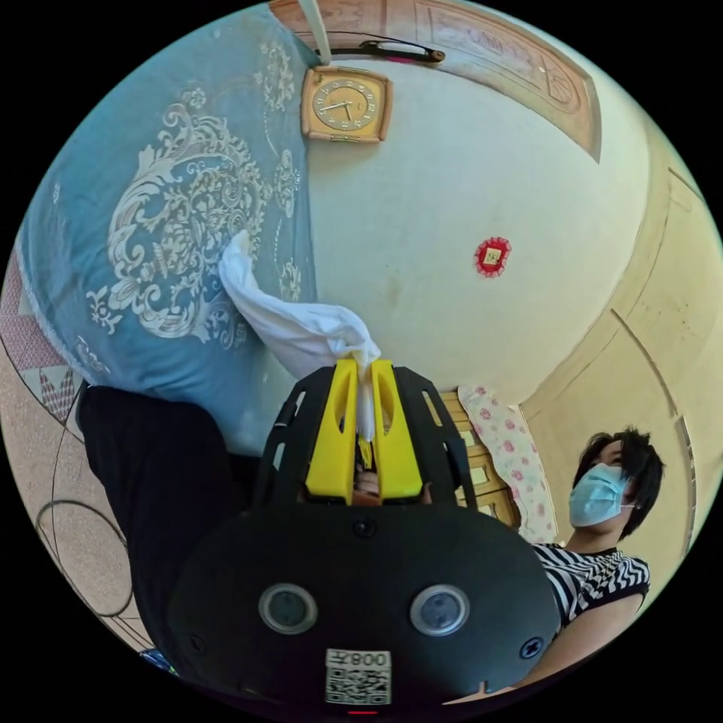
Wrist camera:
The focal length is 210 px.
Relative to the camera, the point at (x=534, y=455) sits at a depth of 61.6 inches.
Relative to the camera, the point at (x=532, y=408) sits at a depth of 94.7 inches.
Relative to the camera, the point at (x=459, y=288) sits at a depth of 47.4 inches.
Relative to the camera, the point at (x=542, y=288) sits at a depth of 45.8 inches.
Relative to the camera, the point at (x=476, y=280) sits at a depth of 45.6 inches.
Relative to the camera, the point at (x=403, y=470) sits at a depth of 2.6 inches.
